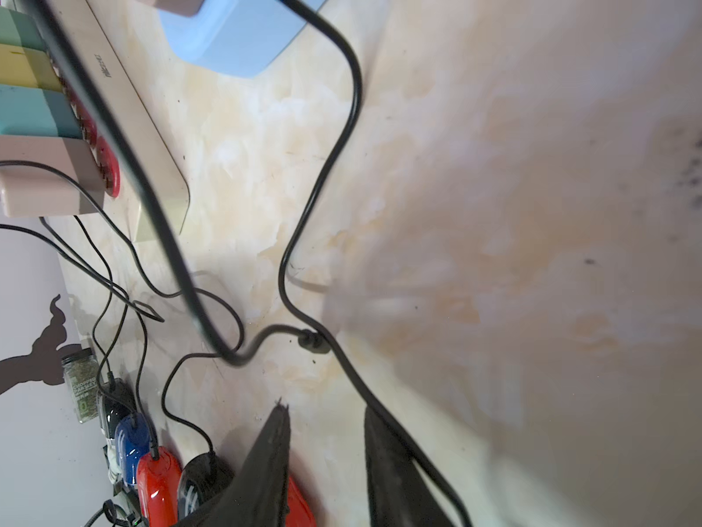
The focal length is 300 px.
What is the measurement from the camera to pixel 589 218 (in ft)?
0.24

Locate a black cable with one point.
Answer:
(309, 205)

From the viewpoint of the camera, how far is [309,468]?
0.16m

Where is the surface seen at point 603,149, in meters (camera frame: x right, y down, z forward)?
(0.055, -0.023, 0.069)

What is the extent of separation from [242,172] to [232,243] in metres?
0.04

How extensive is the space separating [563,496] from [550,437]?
0.052 feet

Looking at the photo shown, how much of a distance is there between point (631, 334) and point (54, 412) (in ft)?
2.90

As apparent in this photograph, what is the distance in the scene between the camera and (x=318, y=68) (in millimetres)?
105

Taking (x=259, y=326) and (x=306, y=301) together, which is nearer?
(x=306, y=301)

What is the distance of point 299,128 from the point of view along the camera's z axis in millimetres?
116

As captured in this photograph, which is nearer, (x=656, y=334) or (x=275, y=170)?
(x=656, y=334)

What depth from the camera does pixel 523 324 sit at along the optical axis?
0.279 feet

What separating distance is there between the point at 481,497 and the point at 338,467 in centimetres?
6.7

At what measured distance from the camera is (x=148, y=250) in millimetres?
241

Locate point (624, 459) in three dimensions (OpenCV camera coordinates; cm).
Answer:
(6.5, 4.4, 7.9)

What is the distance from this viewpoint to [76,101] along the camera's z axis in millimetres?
186

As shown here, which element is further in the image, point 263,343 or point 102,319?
point 102,319

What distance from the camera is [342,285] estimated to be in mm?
120
